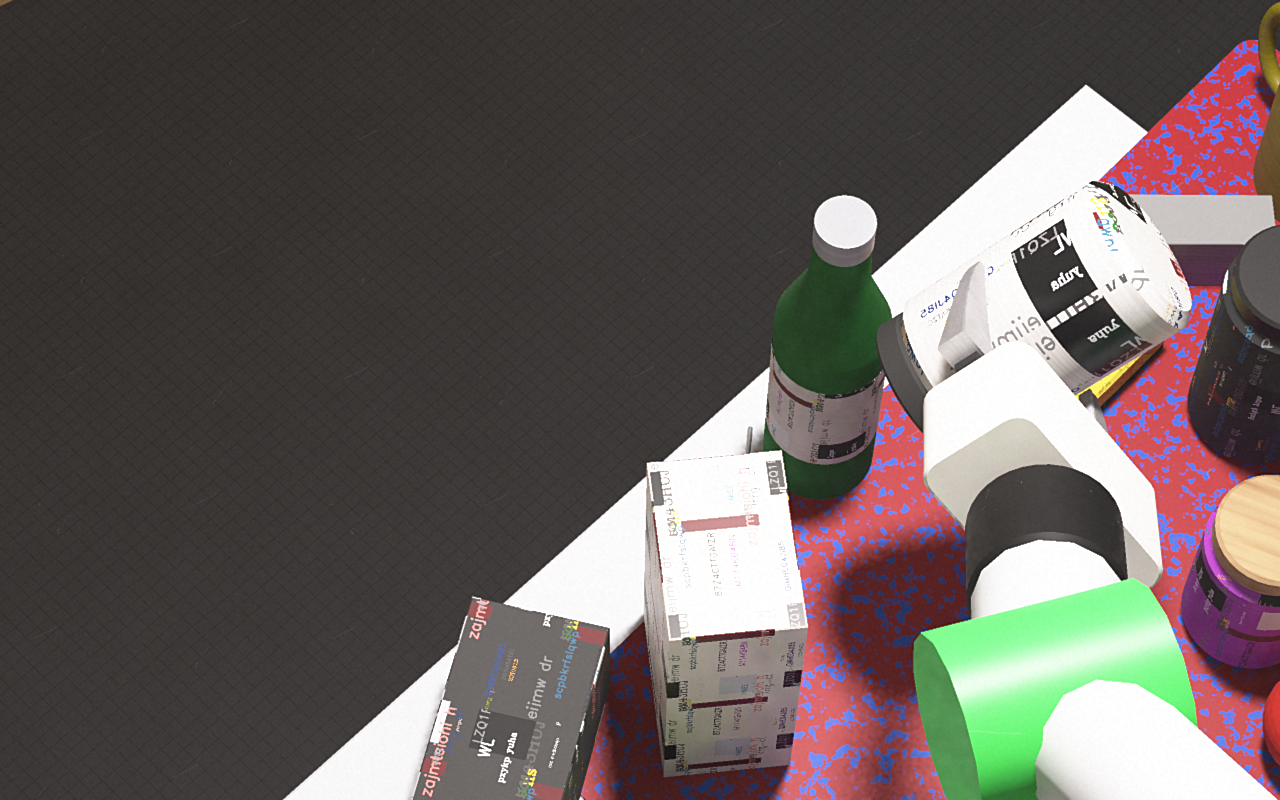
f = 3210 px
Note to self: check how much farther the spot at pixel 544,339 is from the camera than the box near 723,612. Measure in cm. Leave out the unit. 132
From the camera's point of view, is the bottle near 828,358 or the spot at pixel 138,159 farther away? spot at pixel 138,159
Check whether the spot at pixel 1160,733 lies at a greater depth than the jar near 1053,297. Nope.
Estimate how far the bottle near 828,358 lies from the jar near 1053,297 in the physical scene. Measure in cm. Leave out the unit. 17
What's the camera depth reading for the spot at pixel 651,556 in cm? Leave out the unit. 158
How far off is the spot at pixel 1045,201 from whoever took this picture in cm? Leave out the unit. 183
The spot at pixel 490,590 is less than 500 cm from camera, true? Yep.
